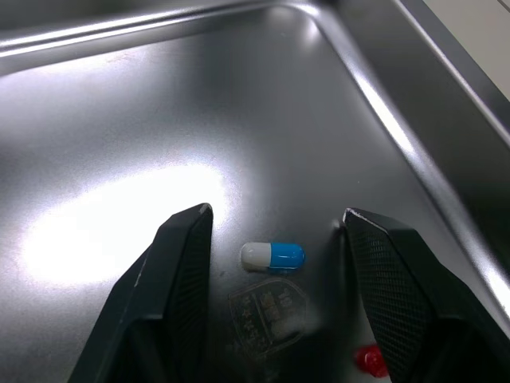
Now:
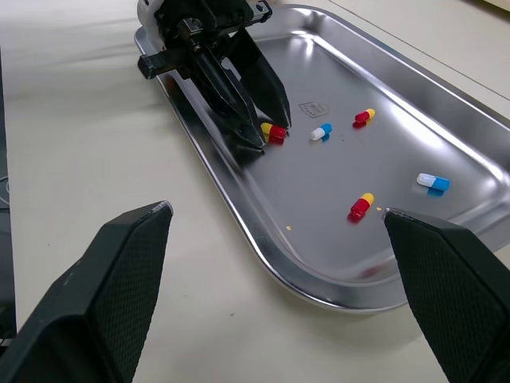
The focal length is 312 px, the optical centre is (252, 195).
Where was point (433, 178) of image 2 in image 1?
out of view
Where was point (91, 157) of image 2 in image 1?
out of view
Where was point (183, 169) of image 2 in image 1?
out of view
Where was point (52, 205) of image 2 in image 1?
out of view
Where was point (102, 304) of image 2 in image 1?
on the gripper
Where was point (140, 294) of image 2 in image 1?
on the gripper
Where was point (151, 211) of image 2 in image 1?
on the gripper
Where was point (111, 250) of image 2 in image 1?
on the gripper
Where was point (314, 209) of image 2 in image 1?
out of view
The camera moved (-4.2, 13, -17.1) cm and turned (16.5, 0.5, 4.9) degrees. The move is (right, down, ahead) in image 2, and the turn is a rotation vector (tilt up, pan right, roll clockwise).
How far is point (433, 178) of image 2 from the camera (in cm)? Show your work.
Match in image 1: out of view, so can't triangulate
Estimated depth ~ 19.9 cm
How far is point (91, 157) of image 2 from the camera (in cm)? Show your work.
Match in image 1: out of view, so can't triangulate
Estimated depth ~ 19.4 cm
